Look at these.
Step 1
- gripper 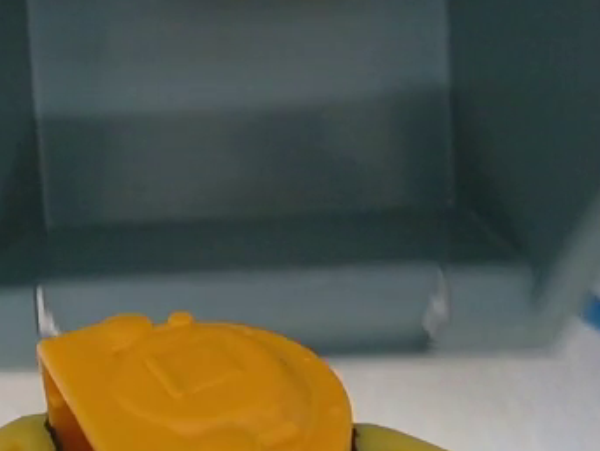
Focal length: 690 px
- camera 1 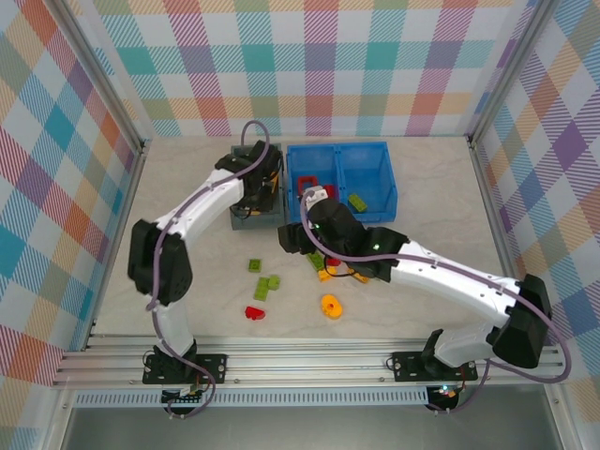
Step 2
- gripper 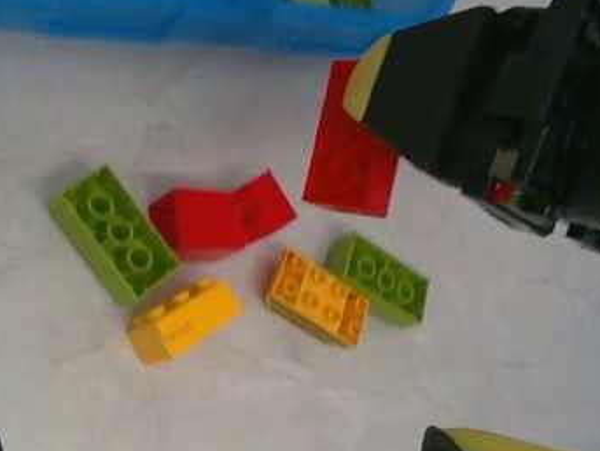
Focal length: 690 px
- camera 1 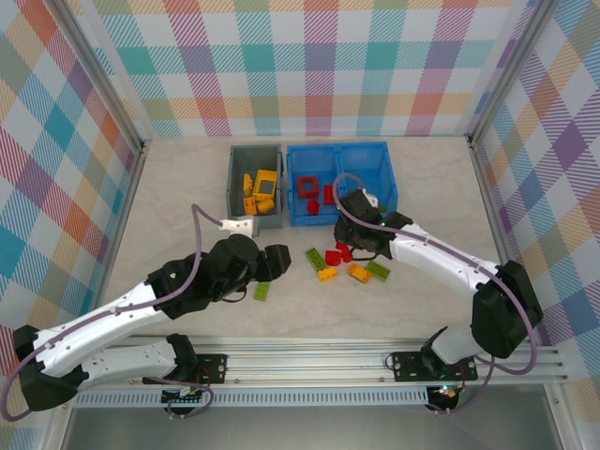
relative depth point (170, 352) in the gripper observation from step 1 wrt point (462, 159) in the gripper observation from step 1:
-12.7 cm
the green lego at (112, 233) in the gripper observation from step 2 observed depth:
33.2 cm
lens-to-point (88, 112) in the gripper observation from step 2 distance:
35.6 cm
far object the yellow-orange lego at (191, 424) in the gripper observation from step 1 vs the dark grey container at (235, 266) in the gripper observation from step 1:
the dark grey container
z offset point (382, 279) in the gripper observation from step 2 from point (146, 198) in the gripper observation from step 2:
6.6 cm
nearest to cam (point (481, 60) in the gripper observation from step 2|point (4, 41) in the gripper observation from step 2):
point (481, 60) in the gripper observation from step 2
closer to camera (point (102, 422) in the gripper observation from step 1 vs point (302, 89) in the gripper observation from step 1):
point (102, 422) in the gripper observation from step 1
